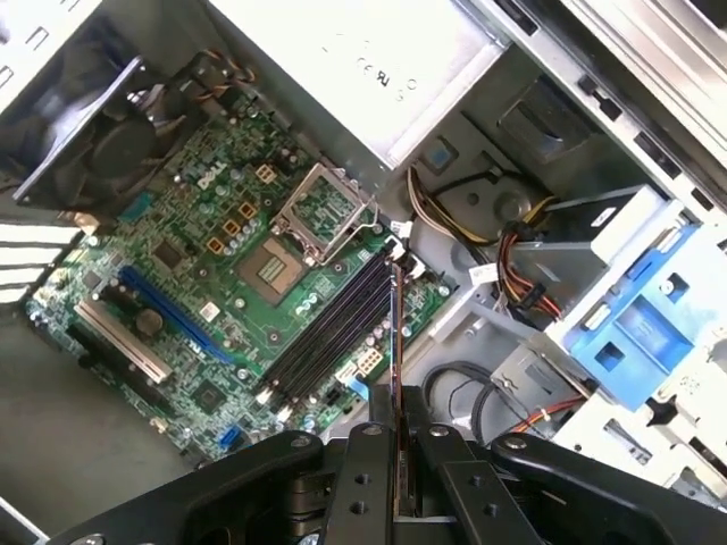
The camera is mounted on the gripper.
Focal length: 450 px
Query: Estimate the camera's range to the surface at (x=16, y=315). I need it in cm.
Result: Close to 34.8 cm.
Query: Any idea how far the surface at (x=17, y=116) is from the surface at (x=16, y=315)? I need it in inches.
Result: I'd say 8.5 in.
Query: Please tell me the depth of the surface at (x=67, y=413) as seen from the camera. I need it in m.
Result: 0.310 m.
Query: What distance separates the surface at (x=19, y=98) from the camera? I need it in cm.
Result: 19.1 cm, roughly.
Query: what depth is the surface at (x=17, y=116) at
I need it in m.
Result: The depth is 0.197 m.
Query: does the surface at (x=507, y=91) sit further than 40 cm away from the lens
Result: No
